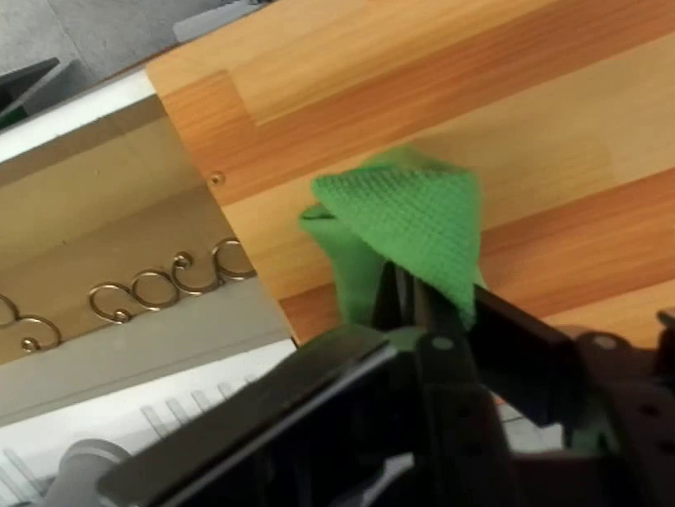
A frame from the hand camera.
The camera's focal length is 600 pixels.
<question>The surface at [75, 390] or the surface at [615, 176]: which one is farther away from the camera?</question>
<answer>The surface at [75, 390], by depth.</answer>
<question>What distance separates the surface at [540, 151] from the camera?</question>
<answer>About 28.2 cm from the camera.</answer>
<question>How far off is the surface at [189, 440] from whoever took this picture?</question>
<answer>Its depth is about 9.7 cm.</answer>
